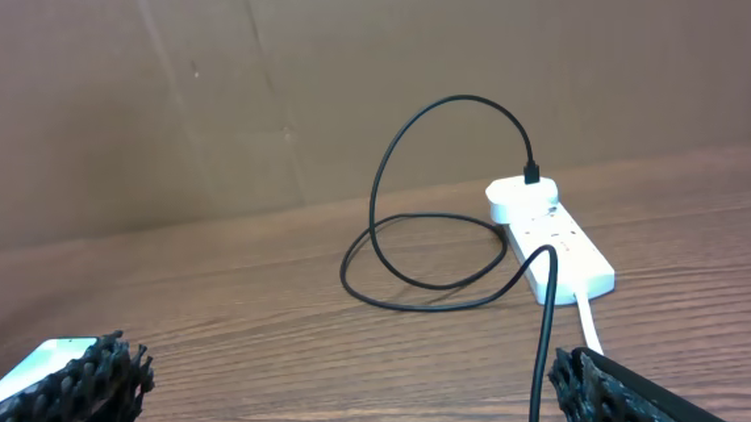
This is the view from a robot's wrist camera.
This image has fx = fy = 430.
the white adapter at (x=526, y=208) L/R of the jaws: right
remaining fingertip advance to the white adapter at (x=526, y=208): 0.321 meters
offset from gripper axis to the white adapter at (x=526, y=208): right by 0.168 meters; down by 0.105 meters
